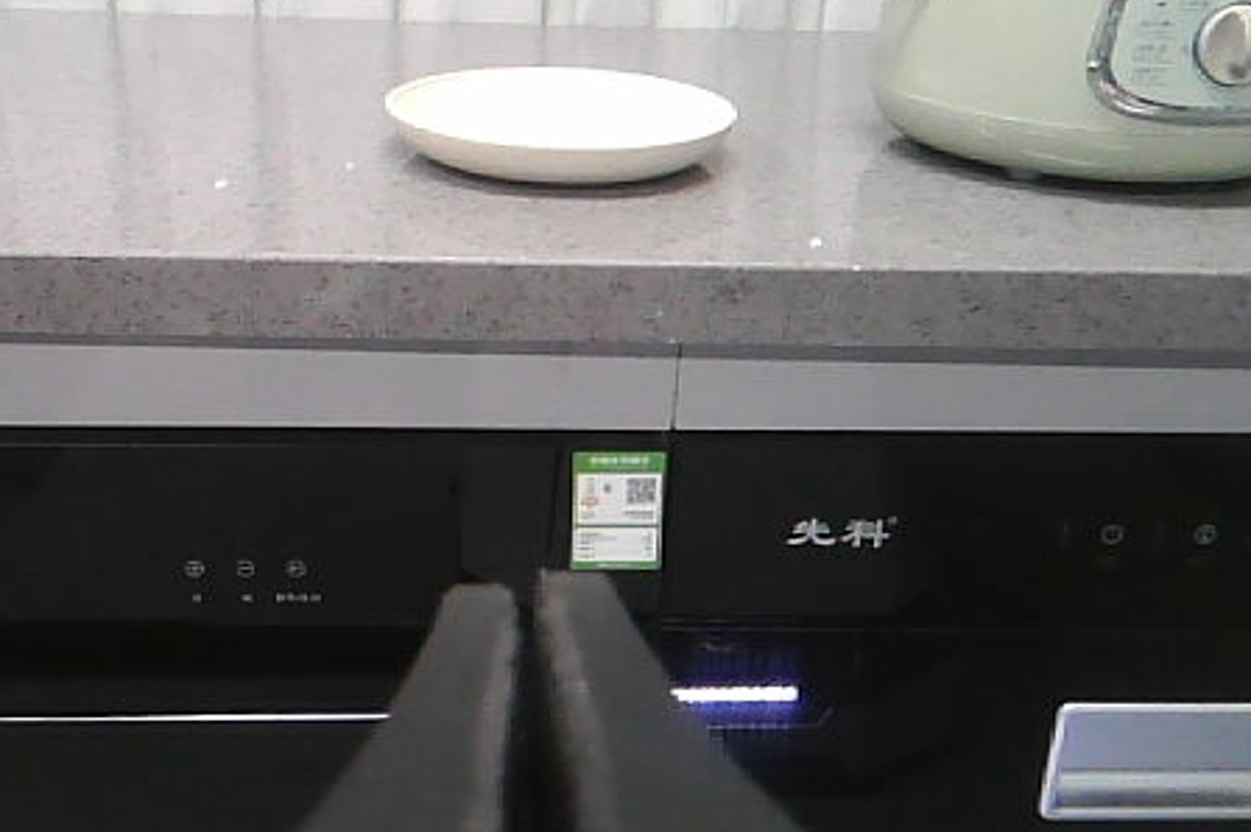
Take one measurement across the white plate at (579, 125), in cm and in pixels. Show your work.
Physical size ~ 18.1 cm
Edges: (397, 125), (730, 125)
Apparent size = 730 - 397 = 333 px
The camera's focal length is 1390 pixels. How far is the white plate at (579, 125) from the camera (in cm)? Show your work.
Distance from the camera = focal length * physical size / apparent size = 1390 * 18.1 / 333 = 75.6 cm
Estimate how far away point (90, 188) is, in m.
0.702
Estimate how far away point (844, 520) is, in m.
0.681
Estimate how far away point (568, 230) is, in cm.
65.6
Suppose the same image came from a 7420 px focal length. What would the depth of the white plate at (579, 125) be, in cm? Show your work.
Distance from the camera = focal length * physical size / apparent size = 7420 * 18.1 / 333 = 403.3 cm
